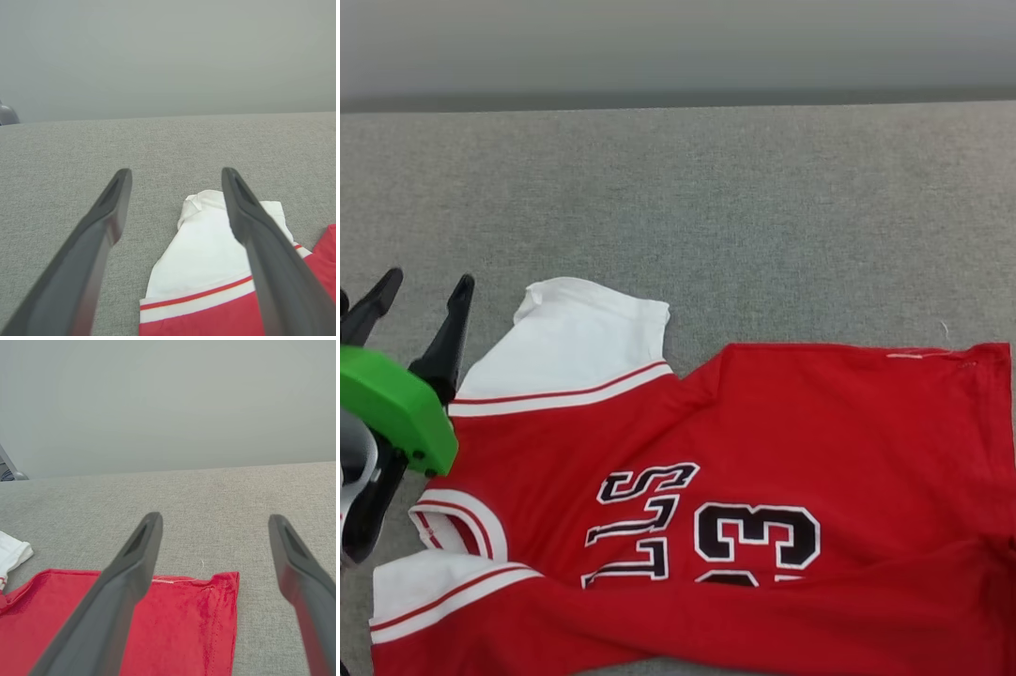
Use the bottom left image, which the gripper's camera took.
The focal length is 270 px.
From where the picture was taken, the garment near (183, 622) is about 9 in away.
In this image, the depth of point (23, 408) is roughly 28 in.
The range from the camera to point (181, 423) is 24 in.
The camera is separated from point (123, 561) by 3 in.
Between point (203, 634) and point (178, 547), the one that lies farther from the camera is point (178, 547).
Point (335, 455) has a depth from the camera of 22 in.
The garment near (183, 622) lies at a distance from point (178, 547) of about 3 in.
